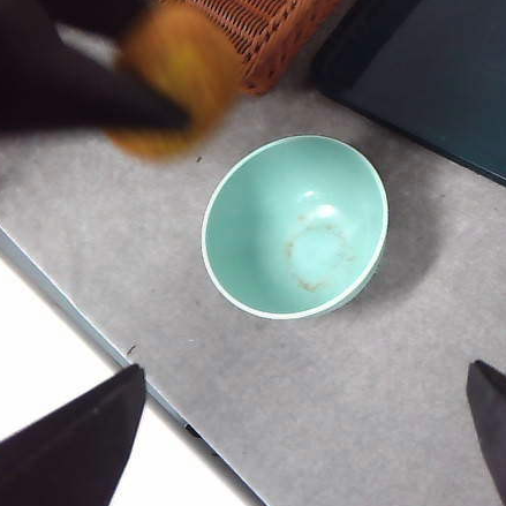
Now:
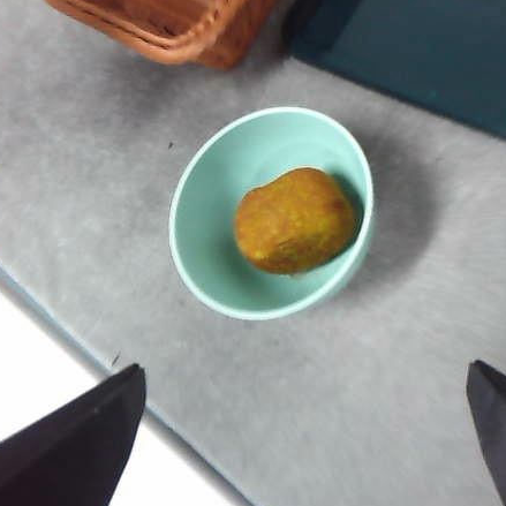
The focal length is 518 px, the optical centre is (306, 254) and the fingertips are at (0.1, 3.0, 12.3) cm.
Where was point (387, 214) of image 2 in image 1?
[393, 240]
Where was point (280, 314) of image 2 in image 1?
[296, 317]
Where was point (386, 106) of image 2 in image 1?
[399, 144]
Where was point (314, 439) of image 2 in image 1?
[310, 434]
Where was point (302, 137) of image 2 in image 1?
[326, 164]
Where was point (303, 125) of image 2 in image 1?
[328, 152]
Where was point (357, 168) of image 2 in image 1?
[374, 195]
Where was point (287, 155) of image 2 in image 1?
[311, 178]
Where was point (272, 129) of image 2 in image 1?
[300, 153]
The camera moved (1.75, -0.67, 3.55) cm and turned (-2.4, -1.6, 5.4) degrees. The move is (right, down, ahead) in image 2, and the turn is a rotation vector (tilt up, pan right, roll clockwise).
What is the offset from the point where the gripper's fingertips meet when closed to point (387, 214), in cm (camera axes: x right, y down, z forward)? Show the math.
Match in image 1: (393, 240)
Lens distortion: small
Corrected for the turn = (393, 240) rotated by (2.4, 1.6, -5.4) degrees = (405, 209)
Parallax in x = 405 - 387 = 18 px
Pixels from centre = 405 - 306 = 99 px
Depth = (focal length * move right - pixels from centre * move ahead) / parallax = (518 * 1.75 - 99 * 3.55) / 18 = (906.5 - 351.45) / 18 = 555.05 / 18 = 30.8 cm
Right of the camera = (x - centre x) * depth / focal length = (387 - 306) * 30.8 / 518 = 4.8 cm
Down from the camera = (y - centre y) * depth / focal length = (214 - 254) * 30.8 / 518 = -2.4 cm
Offset = (right, down, depth) - fingertips = (4.8, -2.4, 30.8) - (0.1, 3.0, 12.3) = (4.7, -5.4, 18.5) cm
Would the fingertips close on that exact spot? no
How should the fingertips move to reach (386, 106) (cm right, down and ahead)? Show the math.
Match in image 1: (399, 144)
Lens distortion: small
Corrected for the turn = (399, 144) rotated by (2.4, 1.6, -5.4) degrees = (403, 111)
Parallax in x = 403 - 386 = 17 px
Pixels from centre = 403 - 306 = 97 px
Depth = (focal length * move right - pixels from centre * move ahead) / parallax = (518 * 1.75 - 97 * 3.55) / 17 = (906.5 - 344.35) / 17 = 562.15 / 17 = 33.1 cm
Right of the camera = (x - centre x) * depth / focal length = (386 - 306) * 33.1 / 518 = 5.1 cm
Down from the camera = (y - centre y) * depth / focal length = (106 - 254) * 33.1 / 518 = -9.5 cm
Offset = (right, down, depth) - fingertips = (5.1, -9.5, 33.1) - (0.1, 3.0, 12.3) = (5.0, -12.5, 20.8) cm
Would the fingertips close on that exact spot? no
